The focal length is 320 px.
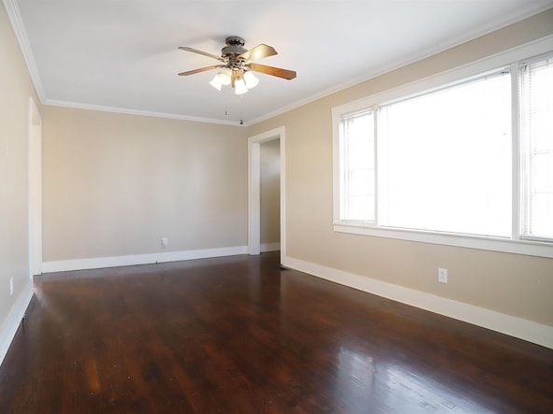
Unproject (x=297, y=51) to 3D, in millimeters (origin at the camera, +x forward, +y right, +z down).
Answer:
(3092, 203, -1524)

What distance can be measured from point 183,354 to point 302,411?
1015 mm

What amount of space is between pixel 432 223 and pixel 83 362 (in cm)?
320

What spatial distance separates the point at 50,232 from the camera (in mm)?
4660

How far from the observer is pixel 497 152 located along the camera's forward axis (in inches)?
105

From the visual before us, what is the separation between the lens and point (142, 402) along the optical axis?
1730 mm

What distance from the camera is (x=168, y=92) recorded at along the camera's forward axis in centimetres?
427

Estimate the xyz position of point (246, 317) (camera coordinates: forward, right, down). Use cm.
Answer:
(296, -28, 104)

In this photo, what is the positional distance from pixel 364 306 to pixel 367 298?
10.2 inches

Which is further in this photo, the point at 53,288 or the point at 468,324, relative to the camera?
the point at 53,288

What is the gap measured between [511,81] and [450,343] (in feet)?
7.03

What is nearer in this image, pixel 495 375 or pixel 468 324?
pixel 495 375

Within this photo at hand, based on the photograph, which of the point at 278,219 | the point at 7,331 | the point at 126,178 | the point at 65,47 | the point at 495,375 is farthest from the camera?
the point at 278,219

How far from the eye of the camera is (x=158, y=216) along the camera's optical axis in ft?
17.9

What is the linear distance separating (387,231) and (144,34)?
10.1ft

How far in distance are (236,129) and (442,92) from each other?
13.1 feet

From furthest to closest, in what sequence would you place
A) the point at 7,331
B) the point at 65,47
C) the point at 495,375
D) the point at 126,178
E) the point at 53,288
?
the point at 126,178, the point at 53,288, the point at 65,47, the point at 7,331, the point at 495,375

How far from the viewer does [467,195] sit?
2.90 metres

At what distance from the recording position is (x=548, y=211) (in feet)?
7.77

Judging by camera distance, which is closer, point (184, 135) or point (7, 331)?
point (7, 331)

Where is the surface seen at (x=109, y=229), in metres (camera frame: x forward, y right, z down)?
(5.07, -2.68, 0.36)

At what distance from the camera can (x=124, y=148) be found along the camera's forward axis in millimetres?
5180

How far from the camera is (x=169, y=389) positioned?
6.09ft
